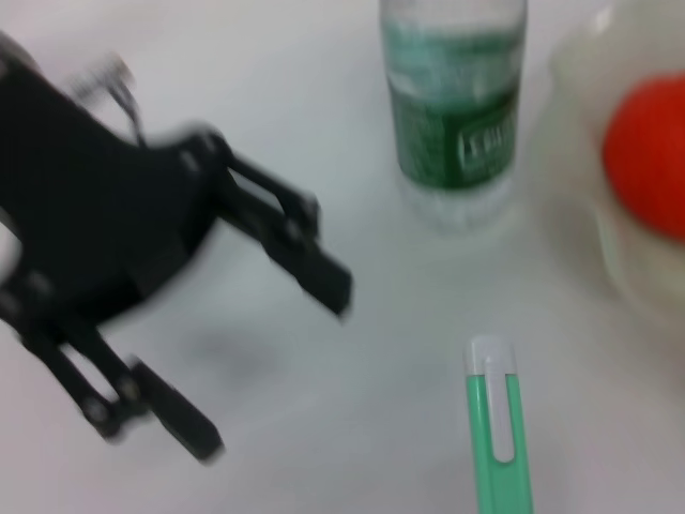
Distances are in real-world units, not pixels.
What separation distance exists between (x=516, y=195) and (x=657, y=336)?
9.8 cm

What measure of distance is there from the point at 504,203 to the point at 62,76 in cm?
31.7

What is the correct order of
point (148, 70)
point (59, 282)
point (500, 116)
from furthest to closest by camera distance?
point (148, 70) > point (500, 116) > point (59, 282)

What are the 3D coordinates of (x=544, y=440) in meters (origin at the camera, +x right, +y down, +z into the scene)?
(0.079, 0.074, 0.265)

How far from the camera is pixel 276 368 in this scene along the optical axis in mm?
301

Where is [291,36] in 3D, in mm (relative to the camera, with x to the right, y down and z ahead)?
(-39, -150, 440)

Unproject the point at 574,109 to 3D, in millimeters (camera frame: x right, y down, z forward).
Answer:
(108, -72, 315)

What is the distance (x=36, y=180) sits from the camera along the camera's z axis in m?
0.19

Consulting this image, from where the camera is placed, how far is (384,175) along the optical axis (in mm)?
359

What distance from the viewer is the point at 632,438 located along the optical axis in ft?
0.85

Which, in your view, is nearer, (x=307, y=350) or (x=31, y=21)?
(x=307, y=350)

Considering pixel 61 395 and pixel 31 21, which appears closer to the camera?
pixel 61 395

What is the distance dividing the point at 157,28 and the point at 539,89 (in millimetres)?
271

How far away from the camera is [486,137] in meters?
0.28

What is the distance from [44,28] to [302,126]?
0.24 meters

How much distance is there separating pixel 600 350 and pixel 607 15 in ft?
0.54

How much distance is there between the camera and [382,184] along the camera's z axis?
35.5 cm

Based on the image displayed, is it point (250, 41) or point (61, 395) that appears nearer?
point (61, 395)

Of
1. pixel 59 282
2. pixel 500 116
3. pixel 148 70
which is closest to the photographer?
pixel 59 282

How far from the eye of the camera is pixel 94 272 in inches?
7.11

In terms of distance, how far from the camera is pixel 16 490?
0.29 meters

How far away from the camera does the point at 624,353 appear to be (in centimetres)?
28.1

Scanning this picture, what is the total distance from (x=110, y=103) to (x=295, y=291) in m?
0.20
